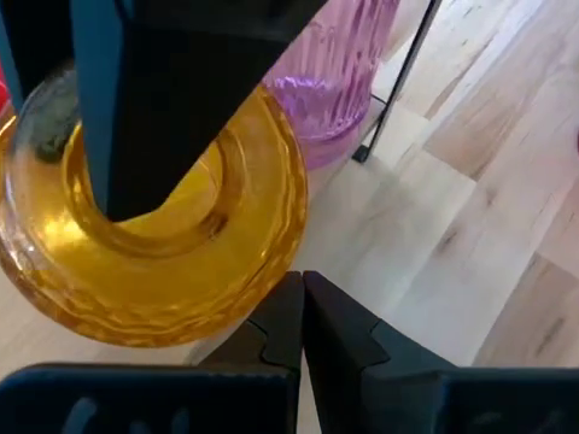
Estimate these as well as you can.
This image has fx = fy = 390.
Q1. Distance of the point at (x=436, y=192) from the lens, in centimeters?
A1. I'd estimate 23.1cm.

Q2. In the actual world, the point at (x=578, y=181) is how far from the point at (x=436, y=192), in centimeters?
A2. It comes to 8.6cm.

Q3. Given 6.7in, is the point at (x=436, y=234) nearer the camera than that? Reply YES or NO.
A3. NO.

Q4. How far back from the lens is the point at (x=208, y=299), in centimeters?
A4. About 8.5cm from the camera.

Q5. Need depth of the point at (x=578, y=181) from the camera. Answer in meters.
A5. I'd estimate 0.238m.

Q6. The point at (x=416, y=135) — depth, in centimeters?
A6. The depth is 24.7cm.

